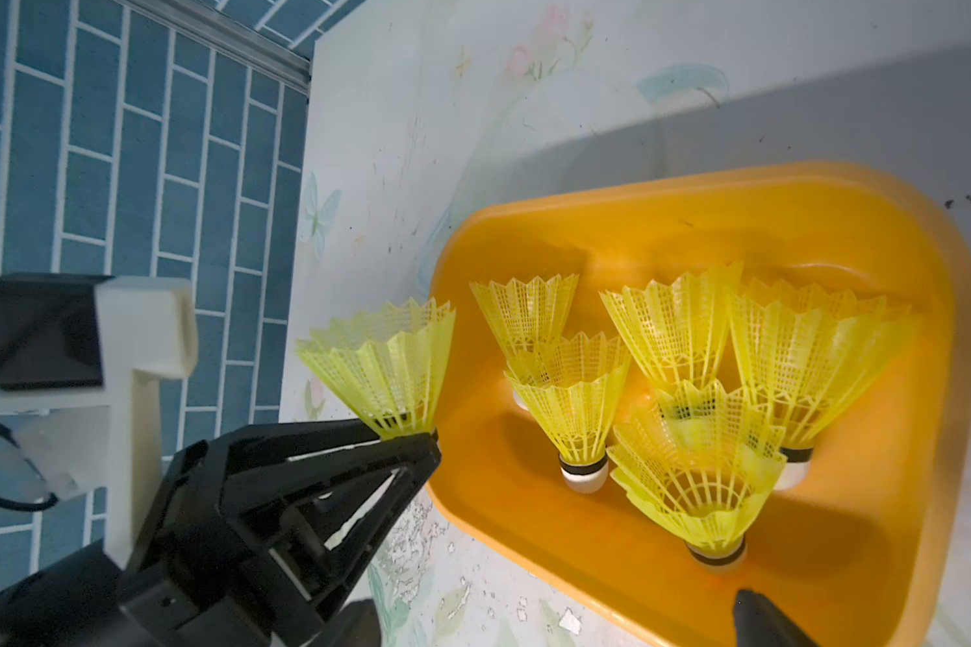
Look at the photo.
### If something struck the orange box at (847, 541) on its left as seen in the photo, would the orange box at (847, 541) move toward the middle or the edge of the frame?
the edge

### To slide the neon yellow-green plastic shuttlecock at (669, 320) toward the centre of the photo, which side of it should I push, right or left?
right

